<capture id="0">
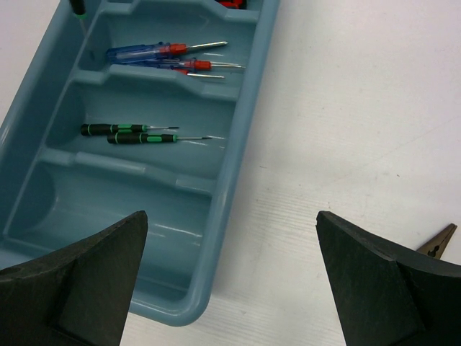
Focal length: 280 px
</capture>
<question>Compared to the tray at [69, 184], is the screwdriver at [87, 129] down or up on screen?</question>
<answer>up</answer>
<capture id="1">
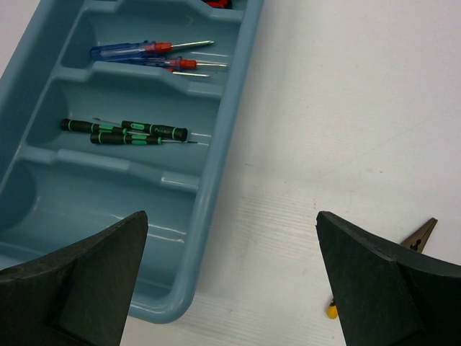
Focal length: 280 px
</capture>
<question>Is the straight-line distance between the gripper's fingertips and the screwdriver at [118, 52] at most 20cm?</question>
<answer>nope</answer>
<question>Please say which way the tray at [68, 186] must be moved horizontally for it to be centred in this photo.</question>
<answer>right</answer>
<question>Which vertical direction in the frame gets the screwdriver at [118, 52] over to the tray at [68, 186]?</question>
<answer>down</answer>
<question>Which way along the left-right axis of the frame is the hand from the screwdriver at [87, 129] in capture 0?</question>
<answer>right</answer>
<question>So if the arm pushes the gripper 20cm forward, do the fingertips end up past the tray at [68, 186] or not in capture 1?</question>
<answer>yep</answer>
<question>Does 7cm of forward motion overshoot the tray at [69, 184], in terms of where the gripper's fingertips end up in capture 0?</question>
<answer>nope</answer>
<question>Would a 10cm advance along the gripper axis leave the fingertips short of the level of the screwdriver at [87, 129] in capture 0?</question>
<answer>yep</answer>
